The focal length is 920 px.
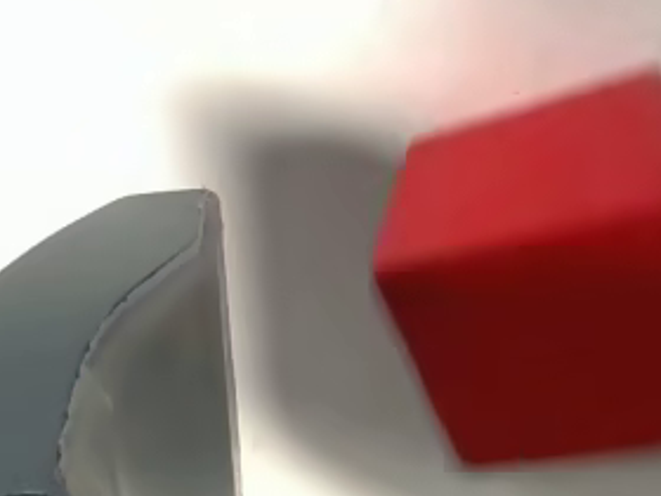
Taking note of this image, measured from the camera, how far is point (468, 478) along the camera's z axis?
0.20 m

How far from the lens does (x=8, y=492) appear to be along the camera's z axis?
0.234ft

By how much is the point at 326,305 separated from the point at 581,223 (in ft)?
0.25

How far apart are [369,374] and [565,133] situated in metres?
0.07

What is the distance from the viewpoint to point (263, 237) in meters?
0.18

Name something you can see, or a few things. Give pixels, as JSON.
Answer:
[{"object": "red cube", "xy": [551, 268]}]

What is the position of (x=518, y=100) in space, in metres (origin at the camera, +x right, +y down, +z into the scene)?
(0.029, -0.023, 0.152)

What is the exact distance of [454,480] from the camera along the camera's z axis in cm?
20.3

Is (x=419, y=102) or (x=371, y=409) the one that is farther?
(x=371, y=409)

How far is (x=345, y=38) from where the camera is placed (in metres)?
0.15

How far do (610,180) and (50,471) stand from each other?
7.8 cm

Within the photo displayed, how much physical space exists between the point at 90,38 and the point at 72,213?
0.04 meters

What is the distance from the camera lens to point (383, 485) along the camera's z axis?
0.684 ft

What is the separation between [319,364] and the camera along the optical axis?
19.3 cm

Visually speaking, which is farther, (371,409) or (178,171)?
(371,409)

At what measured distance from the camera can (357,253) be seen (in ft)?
0.58

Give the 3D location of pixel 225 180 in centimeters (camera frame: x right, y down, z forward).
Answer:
(-2.0, -1.3, 17.3)

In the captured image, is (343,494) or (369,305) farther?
(343,494)
